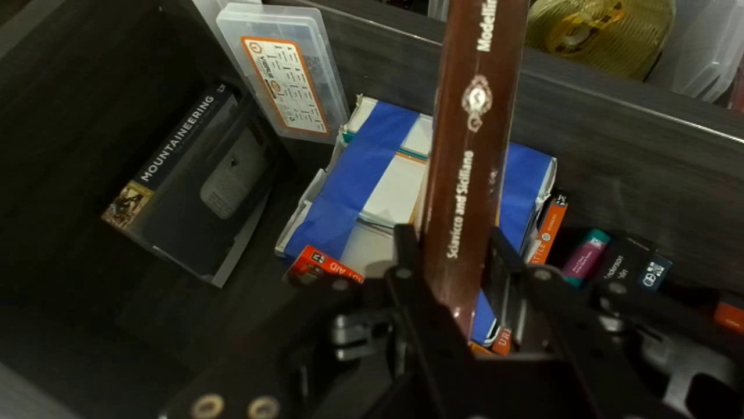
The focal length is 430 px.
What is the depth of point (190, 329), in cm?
59.1
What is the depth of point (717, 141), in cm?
30.7
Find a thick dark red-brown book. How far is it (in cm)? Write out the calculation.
Position in the image: (484, 35)
Opposite edges: (429, 158), (503, 169)
Size in pixels = √((503 − 429)² + (169 − 158)²) = 75 px
Physical size ≈ 2.6 cm
Distance from the camera = focal length × physical size ÷ size in pixels = 430 × 2.6 ÷ 75 = 14.9 cm
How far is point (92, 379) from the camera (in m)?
0.312
